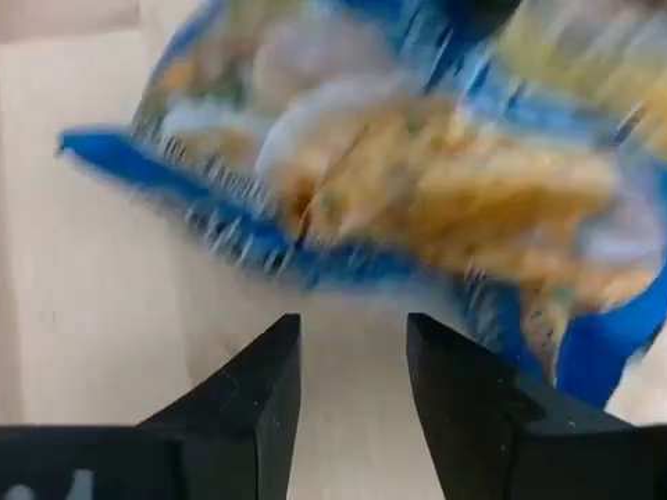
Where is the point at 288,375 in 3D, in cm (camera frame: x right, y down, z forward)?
(-0.8, 2.3, 8.1)

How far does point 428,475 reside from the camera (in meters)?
0.12

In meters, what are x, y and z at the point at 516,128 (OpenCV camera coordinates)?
(0.036, -0.024, 0.090)

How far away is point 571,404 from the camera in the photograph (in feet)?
0.21

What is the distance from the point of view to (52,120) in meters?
0.12

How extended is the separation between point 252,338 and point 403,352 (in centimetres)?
4.1

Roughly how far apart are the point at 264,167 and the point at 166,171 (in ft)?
0.07

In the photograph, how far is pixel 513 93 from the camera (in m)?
0.09

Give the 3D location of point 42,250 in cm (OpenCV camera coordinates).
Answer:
(-7.7, 0.0, 11.6)

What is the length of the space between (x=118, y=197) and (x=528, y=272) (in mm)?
103

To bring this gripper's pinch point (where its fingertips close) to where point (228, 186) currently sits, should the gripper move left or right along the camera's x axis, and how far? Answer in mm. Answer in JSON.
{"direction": "left", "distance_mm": 28}

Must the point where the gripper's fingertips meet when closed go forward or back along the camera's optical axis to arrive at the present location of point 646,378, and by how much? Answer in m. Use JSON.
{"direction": "forward", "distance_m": 0.021}

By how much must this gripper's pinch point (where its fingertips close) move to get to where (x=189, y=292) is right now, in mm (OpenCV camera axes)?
(-45, -8, 10)

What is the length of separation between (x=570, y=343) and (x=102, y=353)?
11.1 centimetres

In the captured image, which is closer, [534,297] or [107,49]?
[534,297]

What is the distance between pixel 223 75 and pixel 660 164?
0.293 ft

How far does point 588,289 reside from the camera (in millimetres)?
93

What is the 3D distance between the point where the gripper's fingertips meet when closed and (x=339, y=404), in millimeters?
25

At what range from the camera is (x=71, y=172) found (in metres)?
0.12

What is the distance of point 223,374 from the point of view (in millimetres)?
72

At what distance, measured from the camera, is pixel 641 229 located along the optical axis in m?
0.09

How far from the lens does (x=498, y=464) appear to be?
64 millimetres

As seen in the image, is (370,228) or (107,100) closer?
(370,228)

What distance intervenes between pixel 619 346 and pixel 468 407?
4.2 centimetres

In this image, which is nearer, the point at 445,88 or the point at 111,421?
the point at 445,88
